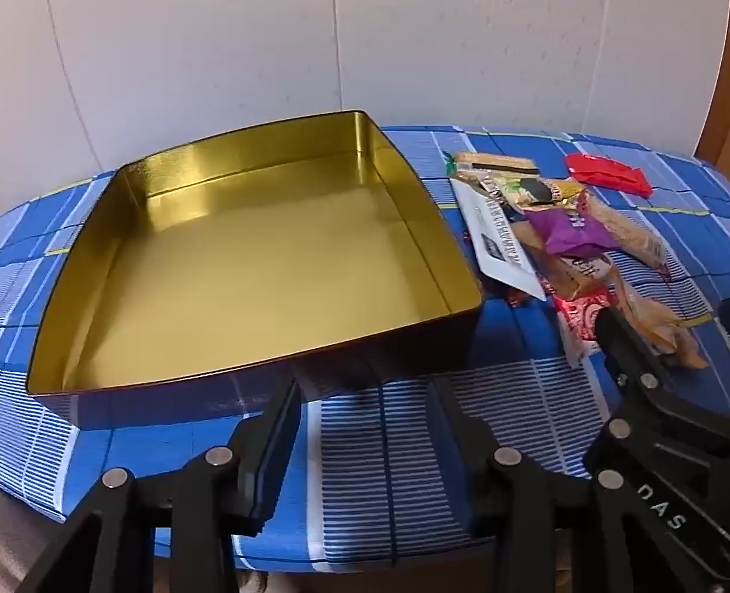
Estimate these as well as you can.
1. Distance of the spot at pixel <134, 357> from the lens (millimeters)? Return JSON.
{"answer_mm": 213}
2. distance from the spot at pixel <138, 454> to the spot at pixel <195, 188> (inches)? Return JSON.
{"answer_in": 11.1}
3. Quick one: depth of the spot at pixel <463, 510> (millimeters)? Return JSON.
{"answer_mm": 68}
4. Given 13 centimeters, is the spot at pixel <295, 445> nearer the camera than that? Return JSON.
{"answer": false}
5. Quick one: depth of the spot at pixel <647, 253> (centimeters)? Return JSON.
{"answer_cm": 24.0}
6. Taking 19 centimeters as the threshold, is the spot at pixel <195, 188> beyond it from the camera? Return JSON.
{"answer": true}
